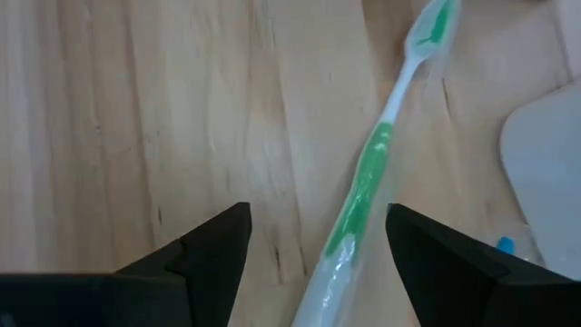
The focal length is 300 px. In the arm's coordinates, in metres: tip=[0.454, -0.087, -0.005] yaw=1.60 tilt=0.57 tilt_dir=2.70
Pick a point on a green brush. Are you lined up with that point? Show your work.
Green brush: at (368, 182)
Spot straight below the gripper: (310, 214)
Offset right in the image ≈ 0.023 m
Offset up in the image ≈ 0.013 m
Image right, in the arm's axes = (cos(yaw), sin(yaw)) = (cos(1.60), sin(1.60)) = (-0.029, 1.000)
Image up, in the arm's axes = (-sin(yaw), cos(yaw)) = (-1.000, -0.029)
Move = offset right × image right + offset up × image up = 0.023 × (-0.029, 1.000) + 0.013 × (-1.000, -0.029) = (-0.014, 0.023) m
Target = tip + move = (0.454, -0.087) + (-0.014, 0.023) = (0.440, -0.064) m
Distance to move = √((-0.014)² + 0.023²) = 0.027 m
Lined up (within 0.02 m)? 0.027 ≥ 0.02, so no
